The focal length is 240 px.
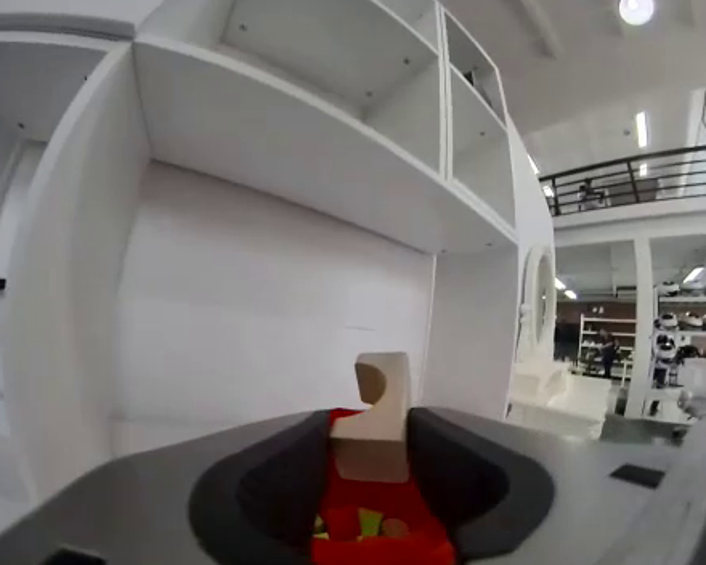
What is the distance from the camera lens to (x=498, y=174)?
51.0 cm

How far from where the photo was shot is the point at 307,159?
282 mm

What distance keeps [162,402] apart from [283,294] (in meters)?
0.25

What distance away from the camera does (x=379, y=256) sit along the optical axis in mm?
519

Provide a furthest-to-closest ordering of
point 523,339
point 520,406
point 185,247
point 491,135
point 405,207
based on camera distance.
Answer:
point 523,339 → point 520,406 → point 491,135 → point 405,207 → point 185,247

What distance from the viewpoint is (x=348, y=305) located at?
469 millimetres

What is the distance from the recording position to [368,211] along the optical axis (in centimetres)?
40.0

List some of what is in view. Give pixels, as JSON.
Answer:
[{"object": "beige wooden block", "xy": [377, 403]}]

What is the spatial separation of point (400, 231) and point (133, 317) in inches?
18.54

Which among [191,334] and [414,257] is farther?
[414,257]

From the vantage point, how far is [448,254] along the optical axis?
58.3cm

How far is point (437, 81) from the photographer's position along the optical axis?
351 mm

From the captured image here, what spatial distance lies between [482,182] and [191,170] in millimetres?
608

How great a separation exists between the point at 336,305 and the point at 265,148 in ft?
0.95

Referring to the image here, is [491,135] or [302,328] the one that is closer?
[302,328]

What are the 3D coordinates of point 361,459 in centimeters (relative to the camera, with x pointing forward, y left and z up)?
(9.3, -0.4, -7.9)

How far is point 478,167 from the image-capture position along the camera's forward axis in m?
0.55

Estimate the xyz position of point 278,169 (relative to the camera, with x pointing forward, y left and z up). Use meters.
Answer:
(0.305, 0.099, 0.153)
